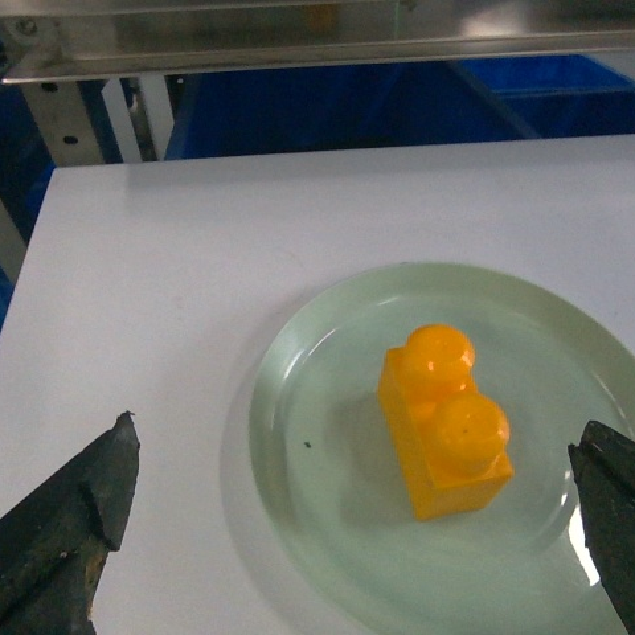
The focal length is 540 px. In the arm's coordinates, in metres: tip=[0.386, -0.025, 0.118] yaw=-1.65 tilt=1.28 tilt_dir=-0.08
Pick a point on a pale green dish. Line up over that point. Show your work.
Pale green dish: pixel (507, 568)
Where the gripper would land: (343, 618)
Gap right in the image ≈ 0.066 m
Gap up in the image ≈ 0.019 m
Image right, in the arm's axes = (cos(yaw), sin(yaw)) = (cos(-1.65), sin(-1.65)) = (-0.079, -0.997)
Image up, in the arm's axes = (-sin(yaw), cos(yaw)) = (0.997, -0.079)
Move = gap right * image right + gap up * image up = 0.066 * (-0.079, -0.997) + 0.019 * (0.997, -0.079) = (0.014, -0.067) m
Goal = tip + move = (0.386, -0.025) + (0.014, -0.067) = (0.400, -0.092) m
Length of the move = sqrt(0.014^2 + (-0.067)^2) = 0.068 m
Lined up already (within 0.02 m)? 0.068 >= 0.02, so no
